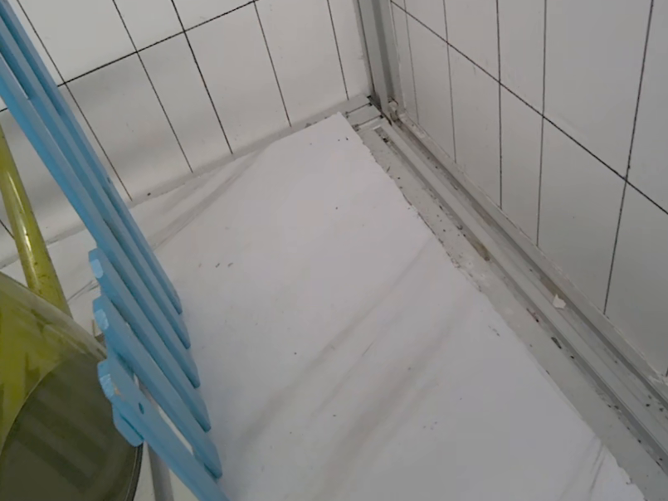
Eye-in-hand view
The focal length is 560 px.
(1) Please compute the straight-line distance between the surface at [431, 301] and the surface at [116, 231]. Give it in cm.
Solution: 23.7 centimetres
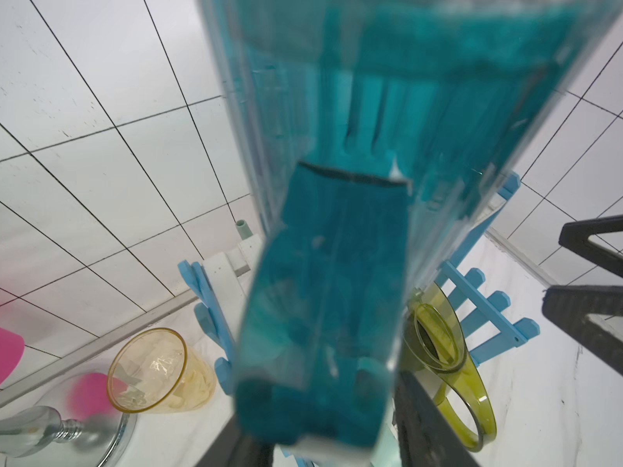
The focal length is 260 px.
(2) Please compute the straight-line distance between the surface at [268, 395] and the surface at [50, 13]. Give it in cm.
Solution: 32.9 centimetres
